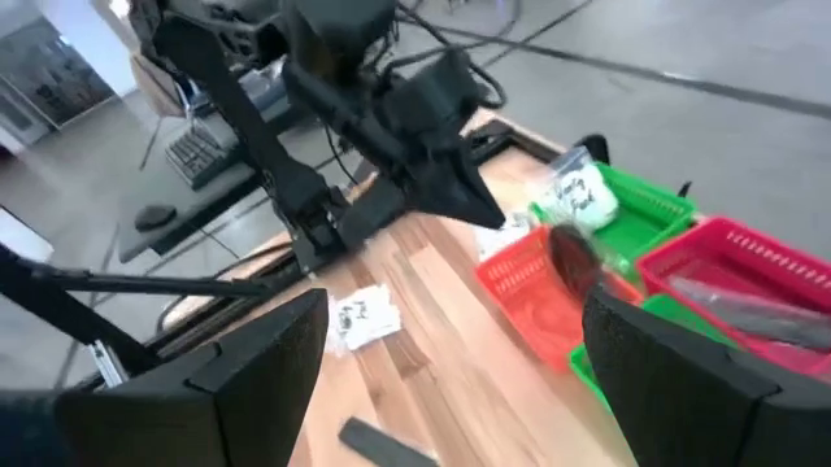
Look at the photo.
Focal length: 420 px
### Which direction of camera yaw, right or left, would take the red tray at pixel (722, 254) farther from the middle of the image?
left

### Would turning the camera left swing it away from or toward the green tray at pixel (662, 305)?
away from

